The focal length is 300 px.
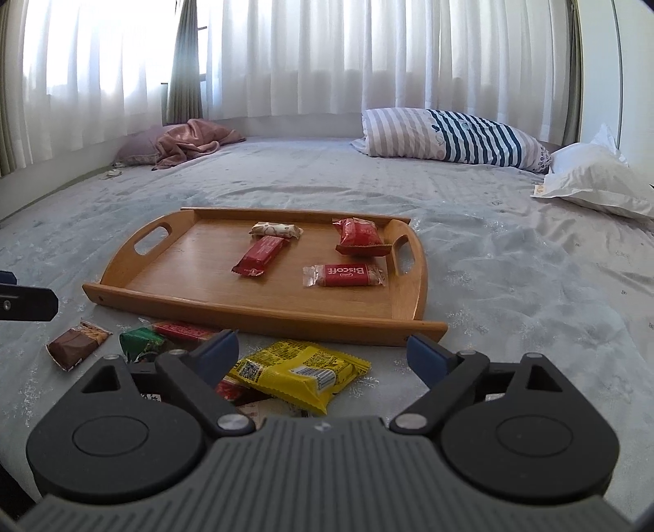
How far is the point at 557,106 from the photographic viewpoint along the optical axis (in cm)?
118.8

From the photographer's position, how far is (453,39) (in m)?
1.192

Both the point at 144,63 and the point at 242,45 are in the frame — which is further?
the point at 242,45

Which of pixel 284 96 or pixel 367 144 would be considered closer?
pixel 367 144

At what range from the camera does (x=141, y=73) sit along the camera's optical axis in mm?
1104

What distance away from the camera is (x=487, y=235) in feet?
1.374

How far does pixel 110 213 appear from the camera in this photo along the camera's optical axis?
50.4 centimetres

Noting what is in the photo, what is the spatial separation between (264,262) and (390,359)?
0.171 metres

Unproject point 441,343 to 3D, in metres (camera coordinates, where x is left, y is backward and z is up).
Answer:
(-0.098, -0.236, -0.068)

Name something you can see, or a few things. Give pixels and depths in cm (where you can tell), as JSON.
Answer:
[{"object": "tray", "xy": [262, 305]}, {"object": "bed", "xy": [531, 286], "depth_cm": 31.0}]

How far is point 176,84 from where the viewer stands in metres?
1.348

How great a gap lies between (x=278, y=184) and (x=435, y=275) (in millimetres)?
434

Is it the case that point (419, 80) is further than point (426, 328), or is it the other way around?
point (419, 80)

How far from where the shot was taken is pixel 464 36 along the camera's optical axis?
1163mm

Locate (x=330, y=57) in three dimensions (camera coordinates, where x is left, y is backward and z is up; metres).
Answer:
(-0.035, -1.375, 1.096)

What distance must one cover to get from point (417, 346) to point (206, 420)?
8.9cm

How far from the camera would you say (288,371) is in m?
0.179

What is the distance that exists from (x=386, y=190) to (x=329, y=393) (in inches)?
21.84
